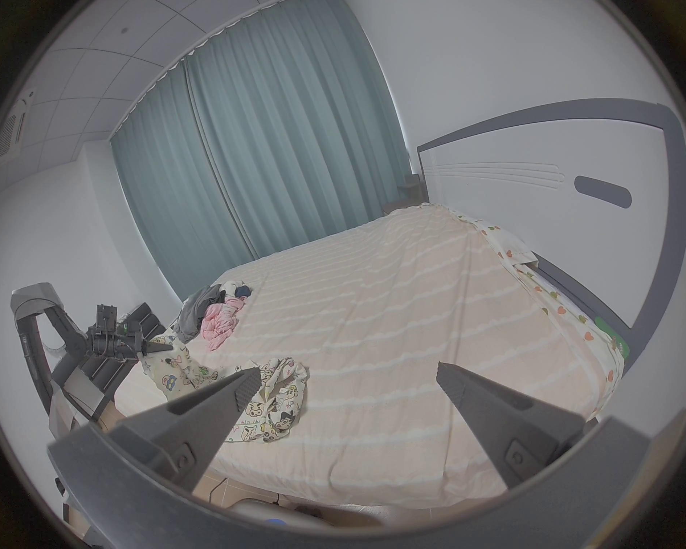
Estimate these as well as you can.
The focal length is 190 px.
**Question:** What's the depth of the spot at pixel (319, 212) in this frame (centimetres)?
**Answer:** Maybe 168.8 centimetres.

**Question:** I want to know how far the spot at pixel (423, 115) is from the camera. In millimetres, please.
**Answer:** Close to 876 millimetres.

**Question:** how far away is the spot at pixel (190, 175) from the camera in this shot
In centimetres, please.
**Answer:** 147.3 centimetres, roughly.

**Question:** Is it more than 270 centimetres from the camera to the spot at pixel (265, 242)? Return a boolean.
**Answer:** False

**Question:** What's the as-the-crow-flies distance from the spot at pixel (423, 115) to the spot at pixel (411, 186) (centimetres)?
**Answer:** Approximately 54.2 centimetres.

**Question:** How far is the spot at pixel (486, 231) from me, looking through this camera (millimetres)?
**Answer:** Its depth is about 502 millimetres.

